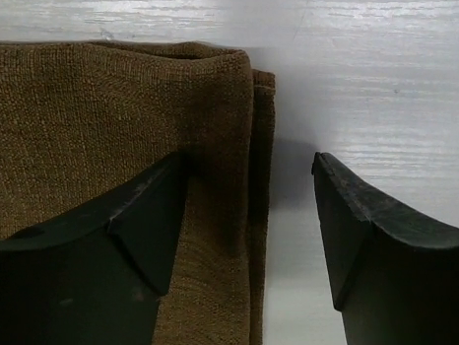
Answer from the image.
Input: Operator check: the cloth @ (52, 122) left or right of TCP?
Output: Left.
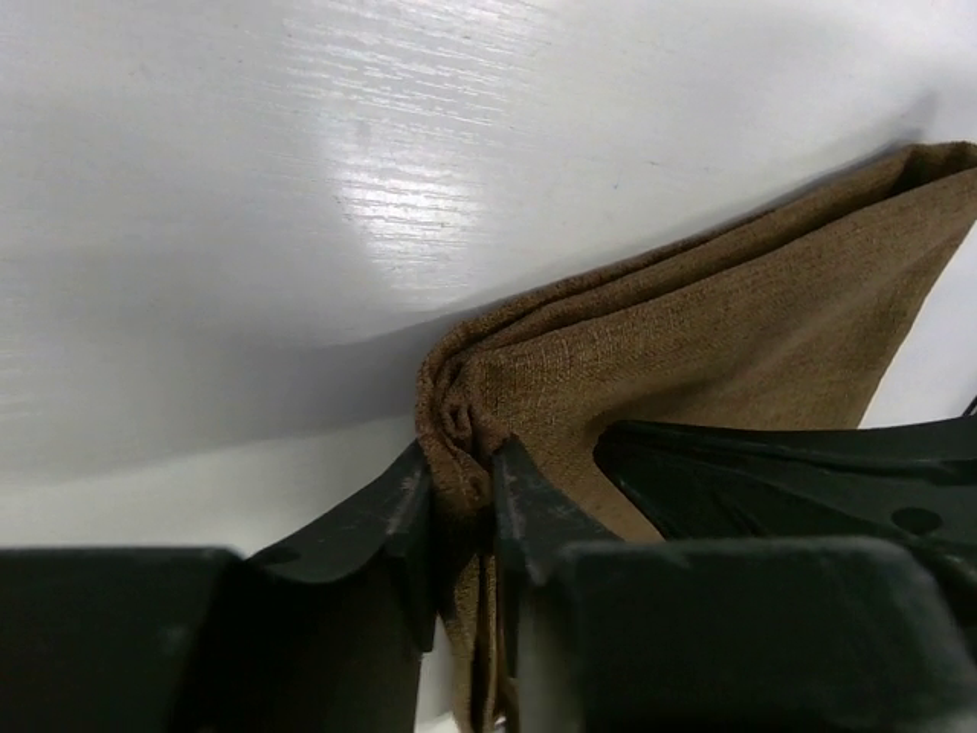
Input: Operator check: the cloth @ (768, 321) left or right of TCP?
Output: Right.
